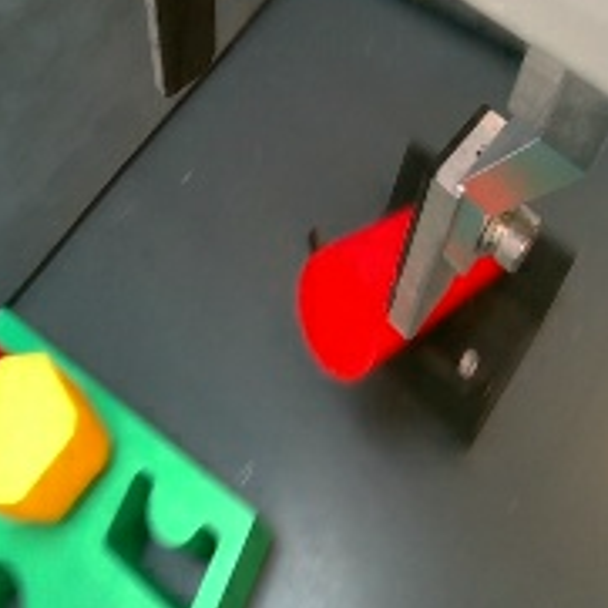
### Let me know the depth of point (x=445, y=203). A rough figure will do. Answer in a sentence.
I'd say 111 mm.

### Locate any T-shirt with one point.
The camera can't see the T-shirt from here.

### Relative to the camera, is point (x=512, y=337) nearer than point (x=371, y=273)?
no

### Kindly provide the distance between point (x=411, y=347) and the peg at pixel (x=347, y=307). A rough figure will do. Answer in a sentence.
I get 74 mm.

